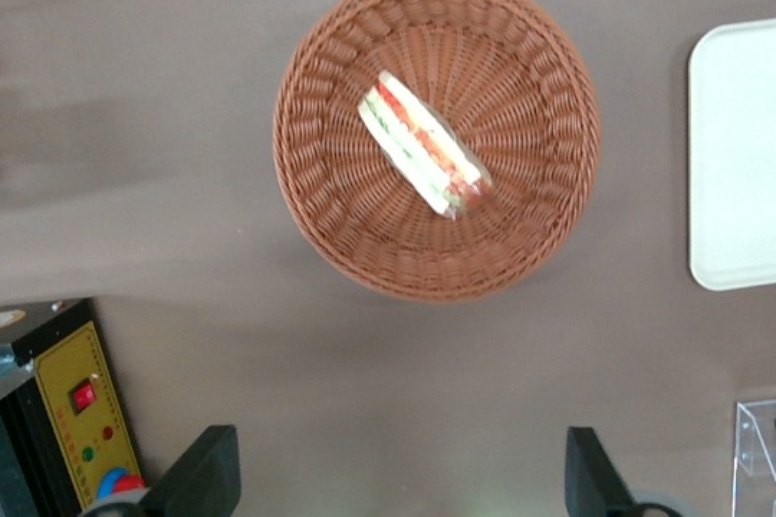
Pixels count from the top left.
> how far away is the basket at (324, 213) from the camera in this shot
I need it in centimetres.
53.4 cm
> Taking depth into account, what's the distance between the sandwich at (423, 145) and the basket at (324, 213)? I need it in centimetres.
13.4 cm
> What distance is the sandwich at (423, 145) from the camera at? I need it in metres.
0.459 m
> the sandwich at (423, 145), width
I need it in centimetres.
5.3 cm
